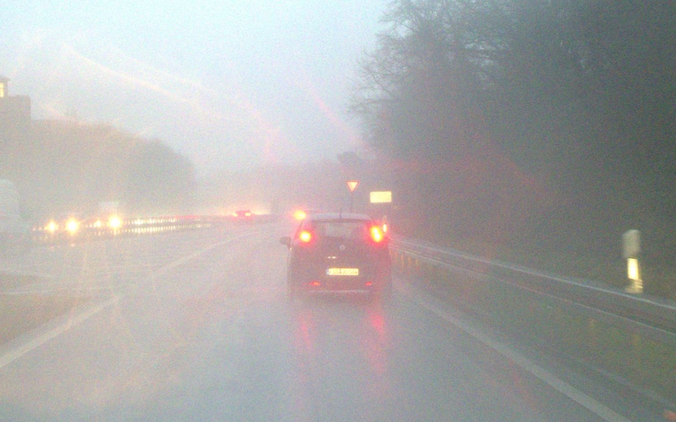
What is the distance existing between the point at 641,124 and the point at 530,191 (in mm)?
1124

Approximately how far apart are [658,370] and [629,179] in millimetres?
1659

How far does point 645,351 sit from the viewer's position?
14.9 metres

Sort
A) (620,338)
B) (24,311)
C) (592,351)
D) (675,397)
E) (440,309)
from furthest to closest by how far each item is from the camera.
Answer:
1. (440,309)
2. (24,311)
3. (592,351)
4. (620,338)
5. (675,397)

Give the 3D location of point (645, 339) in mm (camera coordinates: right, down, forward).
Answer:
(2645, 1098, 14976)

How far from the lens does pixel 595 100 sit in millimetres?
15128

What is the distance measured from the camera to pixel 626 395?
15.1m

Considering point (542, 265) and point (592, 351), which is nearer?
point (542, 265)

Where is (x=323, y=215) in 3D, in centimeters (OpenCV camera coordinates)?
(-23, 7, 2706)

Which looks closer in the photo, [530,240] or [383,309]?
[530,240]

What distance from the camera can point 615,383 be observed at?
49.5 ft

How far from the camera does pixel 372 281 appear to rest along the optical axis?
27.0 meters

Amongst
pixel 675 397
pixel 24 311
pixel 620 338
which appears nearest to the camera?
pixel 675 397

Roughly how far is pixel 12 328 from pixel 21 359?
4883 millimetres

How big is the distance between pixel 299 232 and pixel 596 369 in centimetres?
1251

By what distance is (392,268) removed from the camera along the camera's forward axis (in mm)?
27112

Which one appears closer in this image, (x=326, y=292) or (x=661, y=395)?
(x=661, y=395)

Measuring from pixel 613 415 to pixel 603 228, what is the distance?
2.46 m

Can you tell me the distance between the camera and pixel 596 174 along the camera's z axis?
15.0 meters

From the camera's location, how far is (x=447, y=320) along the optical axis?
27.0 meters

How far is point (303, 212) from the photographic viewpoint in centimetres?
2712

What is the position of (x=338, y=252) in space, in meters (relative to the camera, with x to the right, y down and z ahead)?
(0.01, 0.65, 27.04)

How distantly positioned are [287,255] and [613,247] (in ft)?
41.5
